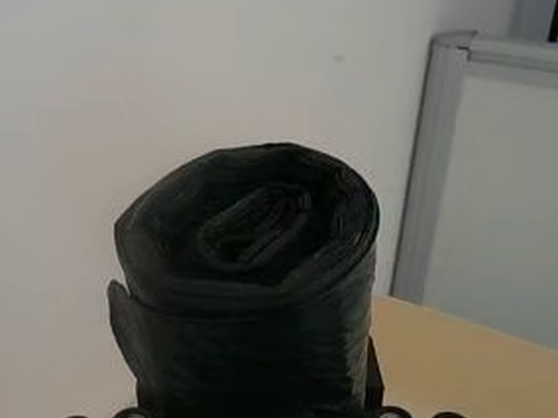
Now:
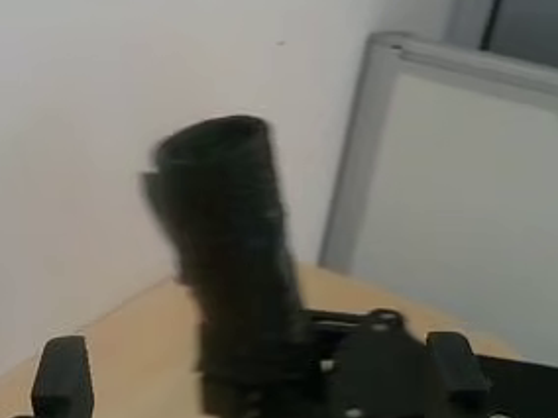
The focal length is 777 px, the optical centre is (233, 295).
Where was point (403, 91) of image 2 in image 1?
[470, 95]
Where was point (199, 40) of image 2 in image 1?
[249, 67]
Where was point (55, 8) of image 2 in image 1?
[89, 52]
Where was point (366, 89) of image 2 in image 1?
[430, 97]
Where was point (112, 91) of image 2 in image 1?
[159, 134]
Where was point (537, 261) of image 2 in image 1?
out of view
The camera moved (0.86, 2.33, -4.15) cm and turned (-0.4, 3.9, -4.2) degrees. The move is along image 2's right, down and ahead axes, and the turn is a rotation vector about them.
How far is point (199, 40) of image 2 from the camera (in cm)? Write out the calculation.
In image 1: (249, 67)
Lens distortion: small
Corrected for the turn = (249, 67) rotated by (0.4, -3.9, 4.2) degrees = (213, 61)
Parallax in y = 61 - 40 = 21 px
Pixels from centre = 61 - 295 = -234 px
Depth = (focal length * move down - pixels from centre * move ahead) / parallax = (777 * 2.33 - (-234) * (-4.15)) / 21 = (1810.41 - 971.1) / 21 = 839.31 / 21 = 40.0 cm
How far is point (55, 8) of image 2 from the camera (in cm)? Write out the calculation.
In image 1: (89, 52)
Lens distortion: small
Corrected for the turn = (89, 52) rotated by (0.4, -3.9, 4.2) degrees = (52, 30)
Parallax in y = 30 - 8 = 22 px
Pixels from centre = 30 - 295 = -265 px
Depth = (focal length * move down - pixels from centre * move ahead) / parallax = (777 * 2.33 - (-265) * (-4.15)) / 22 = (1810.41 - 1099.75) / 22 = 710.66 / 22 = 32.3 cm
